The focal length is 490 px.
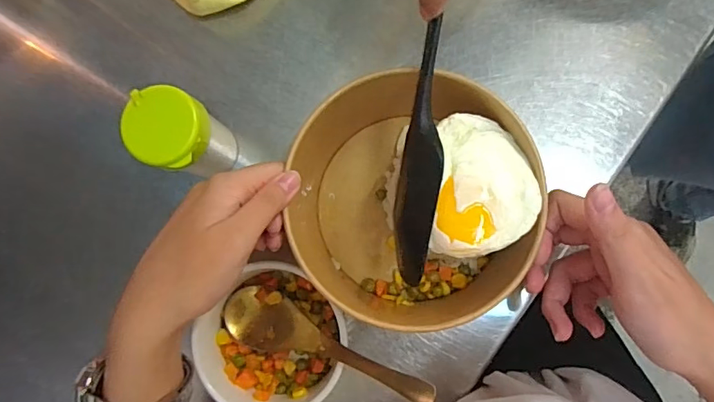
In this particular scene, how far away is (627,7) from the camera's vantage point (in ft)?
1.153

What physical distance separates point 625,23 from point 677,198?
0.907 m

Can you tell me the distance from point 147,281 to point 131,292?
10 mm

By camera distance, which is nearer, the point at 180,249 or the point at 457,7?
the point at 180,249

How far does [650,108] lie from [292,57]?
0.257 meters

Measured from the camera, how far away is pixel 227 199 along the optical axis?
25.7 cm

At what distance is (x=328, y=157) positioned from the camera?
34.7 centimetres

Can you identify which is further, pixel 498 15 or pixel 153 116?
pixel 498 15

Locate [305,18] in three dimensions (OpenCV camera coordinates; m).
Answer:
(-0.039, -0.136, 0.373)

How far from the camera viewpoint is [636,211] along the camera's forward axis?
3.944ft

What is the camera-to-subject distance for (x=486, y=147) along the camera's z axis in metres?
0.276

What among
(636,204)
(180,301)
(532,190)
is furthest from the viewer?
(636,204)

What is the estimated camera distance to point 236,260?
0.813 feet

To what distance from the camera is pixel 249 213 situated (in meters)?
0.255

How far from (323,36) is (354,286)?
7.29 inches

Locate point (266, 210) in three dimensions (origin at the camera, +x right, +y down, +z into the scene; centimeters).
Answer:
(-4.8, 0.5, 26.2)

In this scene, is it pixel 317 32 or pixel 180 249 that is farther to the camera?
pixel 317 32

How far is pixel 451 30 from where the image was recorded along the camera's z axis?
35.3 cm

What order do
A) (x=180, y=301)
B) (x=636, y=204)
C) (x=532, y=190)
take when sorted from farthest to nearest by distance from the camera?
(x=636, y=204), (x=532, y=190), (x=180, y=301)

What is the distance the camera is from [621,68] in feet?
1.142

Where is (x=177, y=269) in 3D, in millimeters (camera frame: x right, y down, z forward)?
(-87, 33, 239)

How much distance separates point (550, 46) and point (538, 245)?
0.165m

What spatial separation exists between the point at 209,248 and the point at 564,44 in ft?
0.928
